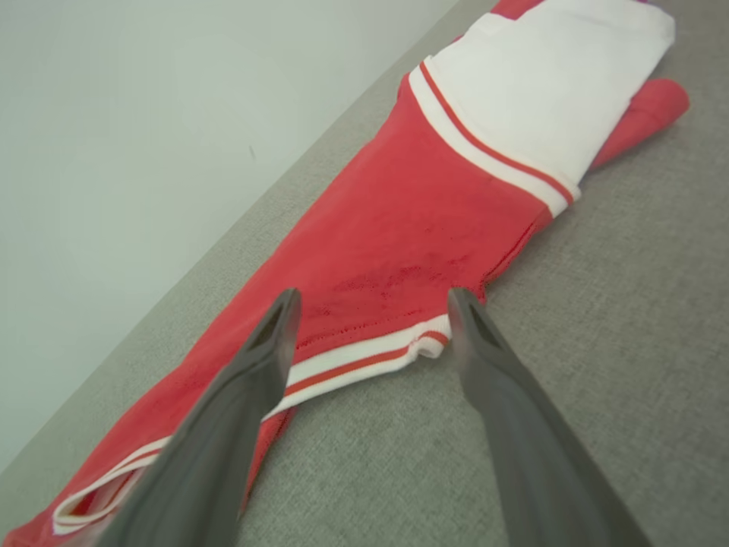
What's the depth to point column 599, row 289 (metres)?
0.134 metres

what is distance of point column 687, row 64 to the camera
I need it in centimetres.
17.8 centimetres

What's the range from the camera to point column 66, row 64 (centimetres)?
38.1 centimetres

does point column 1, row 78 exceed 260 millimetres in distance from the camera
Yes

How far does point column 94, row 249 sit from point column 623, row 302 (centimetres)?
52.3 centimetres

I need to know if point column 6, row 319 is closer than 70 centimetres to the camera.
Yes

